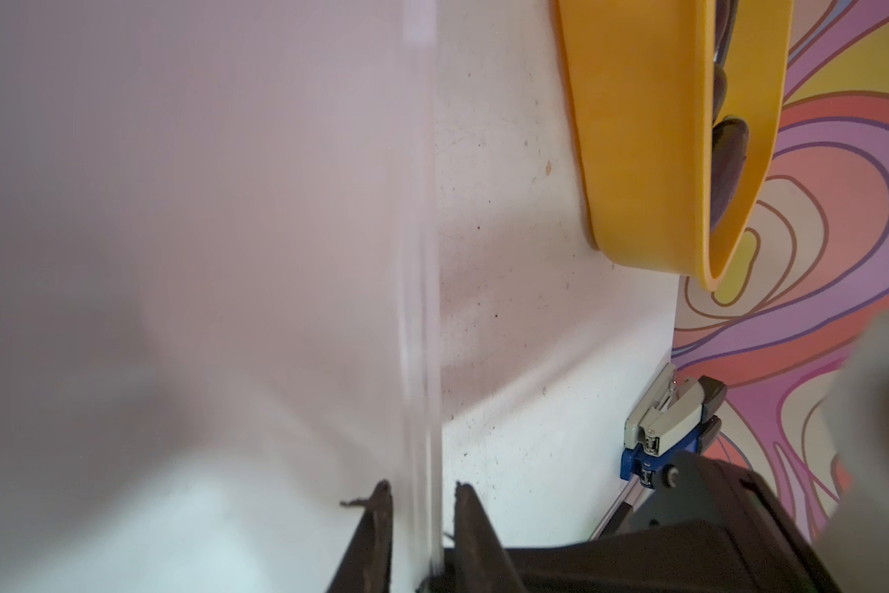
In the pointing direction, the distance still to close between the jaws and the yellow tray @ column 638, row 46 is 14 cm.
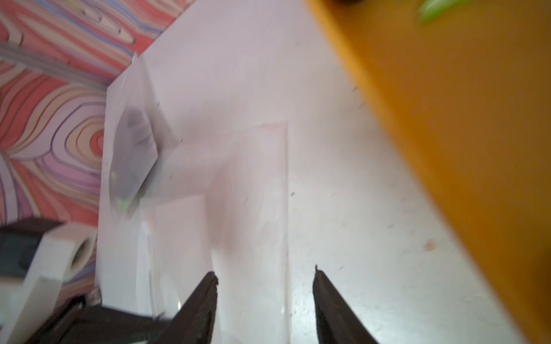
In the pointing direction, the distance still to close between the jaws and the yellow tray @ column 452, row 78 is 9 cm.
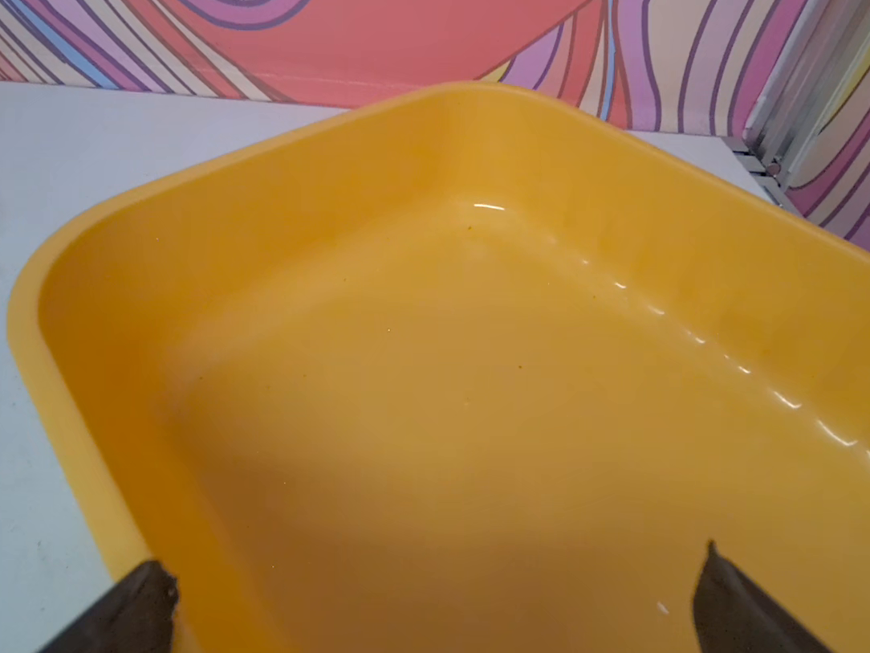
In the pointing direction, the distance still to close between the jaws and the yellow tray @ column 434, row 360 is 14 cm.
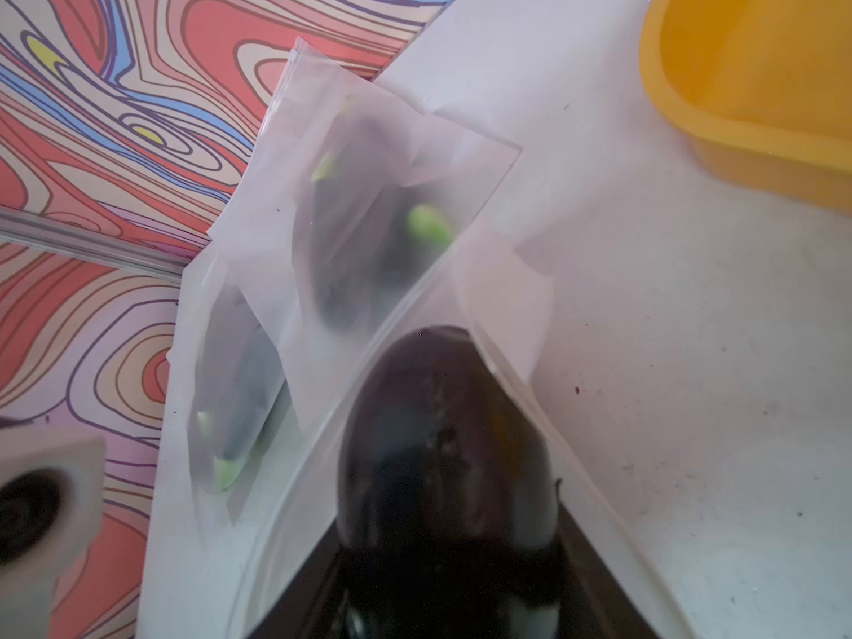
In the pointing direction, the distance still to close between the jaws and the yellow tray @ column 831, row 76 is 13 cm.
